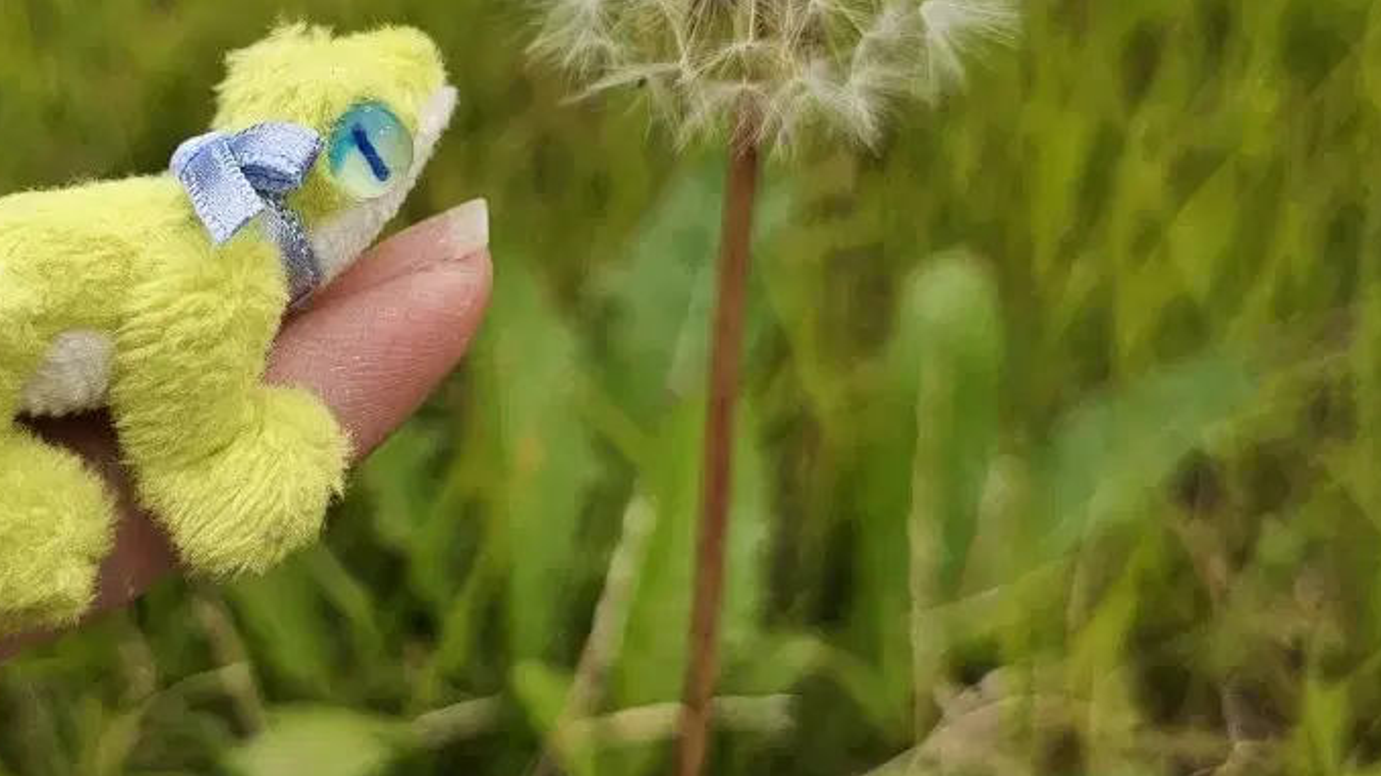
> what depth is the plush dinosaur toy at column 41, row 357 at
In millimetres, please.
It's about 227 millimetres away.
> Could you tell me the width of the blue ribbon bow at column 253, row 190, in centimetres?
About 1.0 centimetres across.
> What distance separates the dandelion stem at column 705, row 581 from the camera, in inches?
The dandelion stem at column 705, row 581 sits about 10.2 inches away.
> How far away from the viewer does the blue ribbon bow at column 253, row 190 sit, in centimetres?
Depth: 23.3 centimetres.
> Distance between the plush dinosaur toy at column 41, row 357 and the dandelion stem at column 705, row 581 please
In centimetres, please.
About 6.0 centimetres, straight-line.
